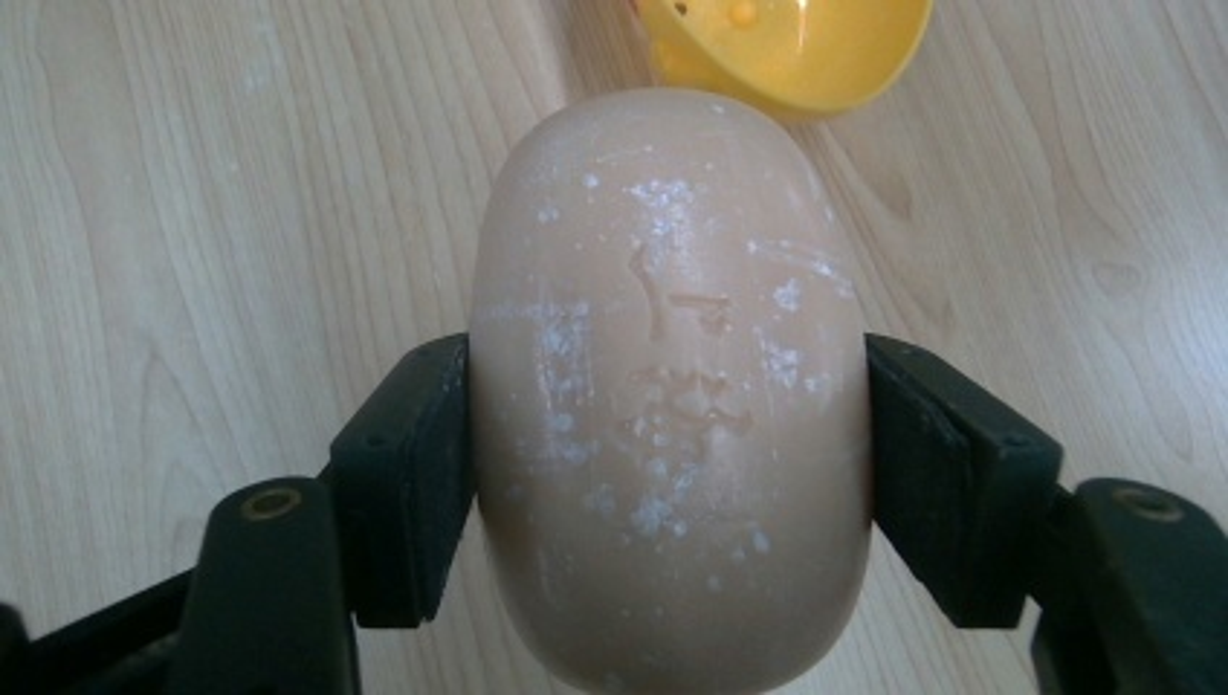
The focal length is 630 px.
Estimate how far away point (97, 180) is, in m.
0.18
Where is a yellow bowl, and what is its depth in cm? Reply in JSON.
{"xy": [803, 56], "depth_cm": 17.4}
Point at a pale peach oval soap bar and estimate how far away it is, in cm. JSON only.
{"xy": [670, 401], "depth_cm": 6.8}
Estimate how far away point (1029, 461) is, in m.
0.06
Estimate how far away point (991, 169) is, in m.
0.20
